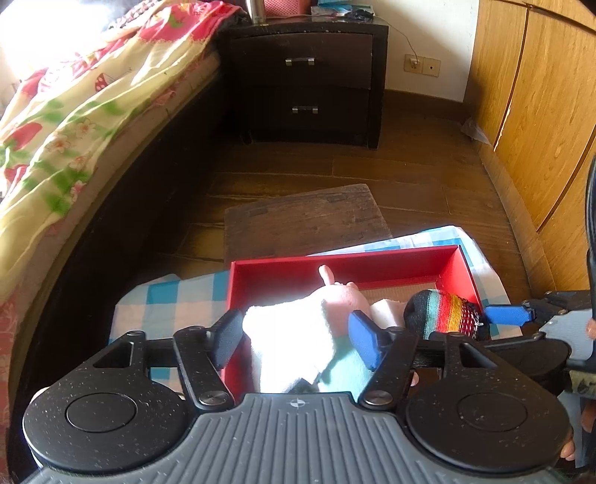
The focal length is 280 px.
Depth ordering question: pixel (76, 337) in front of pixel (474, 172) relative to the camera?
yes
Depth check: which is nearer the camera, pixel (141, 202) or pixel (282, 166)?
Weighing pixel (141, 202) against pixel (282, 166) for camera distance, the nearer is pixel (141, 202).
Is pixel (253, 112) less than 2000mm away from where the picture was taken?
yes
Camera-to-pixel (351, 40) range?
Seen from the camera, pixel (351, 40) lies at a depth of 626mm.
